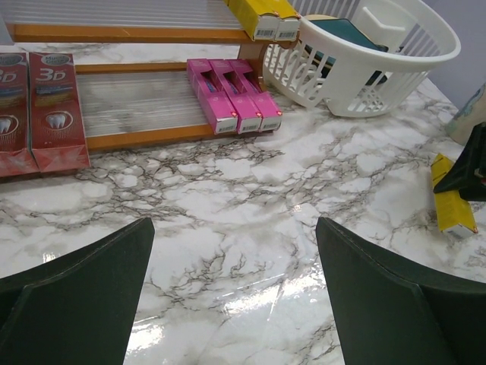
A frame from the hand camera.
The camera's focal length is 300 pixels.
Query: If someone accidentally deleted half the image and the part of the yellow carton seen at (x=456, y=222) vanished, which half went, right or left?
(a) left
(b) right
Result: (b) right
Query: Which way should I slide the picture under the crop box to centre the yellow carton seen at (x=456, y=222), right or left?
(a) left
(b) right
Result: (a) left
